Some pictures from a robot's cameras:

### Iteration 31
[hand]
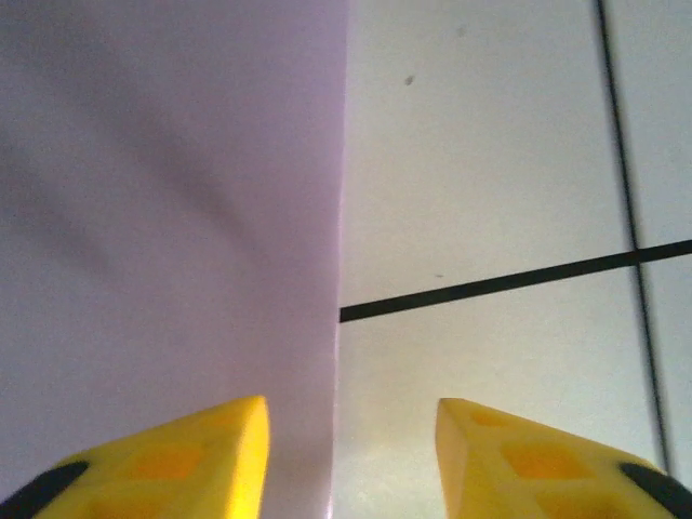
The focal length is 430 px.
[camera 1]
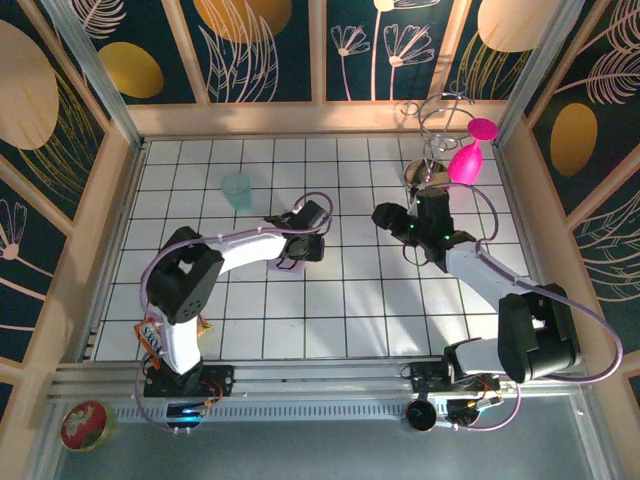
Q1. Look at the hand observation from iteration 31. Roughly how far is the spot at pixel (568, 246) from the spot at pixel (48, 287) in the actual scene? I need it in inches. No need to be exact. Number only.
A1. 5


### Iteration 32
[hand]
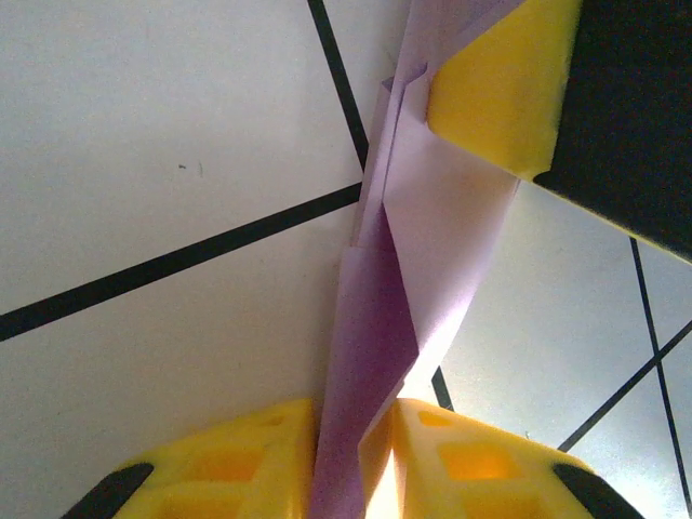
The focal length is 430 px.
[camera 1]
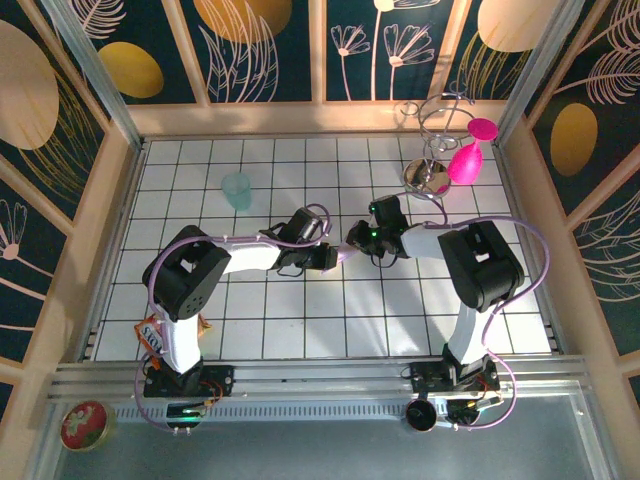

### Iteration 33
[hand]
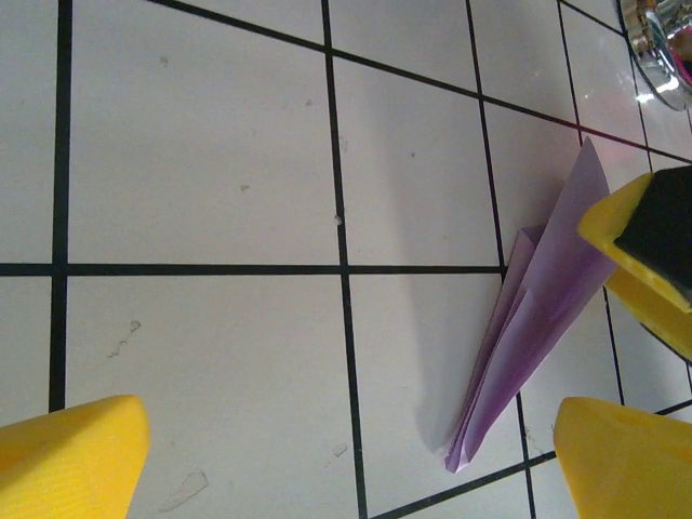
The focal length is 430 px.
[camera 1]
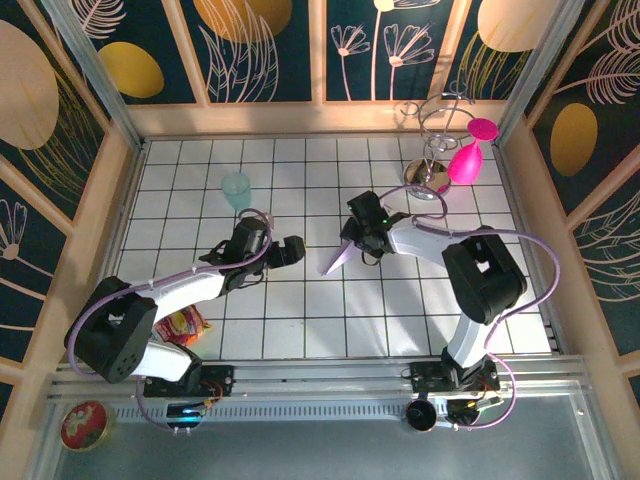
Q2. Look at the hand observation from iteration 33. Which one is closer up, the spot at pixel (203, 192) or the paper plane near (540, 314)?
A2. spot at pixel (203, 192)

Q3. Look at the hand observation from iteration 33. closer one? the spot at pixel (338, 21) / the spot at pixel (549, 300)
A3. spot at pixel (338, 21)

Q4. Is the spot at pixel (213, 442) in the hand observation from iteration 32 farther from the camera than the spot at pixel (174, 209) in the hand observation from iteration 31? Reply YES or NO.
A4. NO

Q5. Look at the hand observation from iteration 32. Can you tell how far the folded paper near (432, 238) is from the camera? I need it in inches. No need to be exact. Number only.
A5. 4

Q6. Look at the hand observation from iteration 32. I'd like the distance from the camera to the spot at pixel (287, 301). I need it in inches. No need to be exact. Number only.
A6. 4

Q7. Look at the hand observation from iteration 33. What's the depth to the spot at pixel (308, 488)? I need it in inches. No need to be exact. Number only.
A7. 6

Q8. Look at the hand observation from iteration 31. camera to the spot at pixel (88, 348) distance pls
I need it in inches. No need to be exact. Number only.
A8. 4

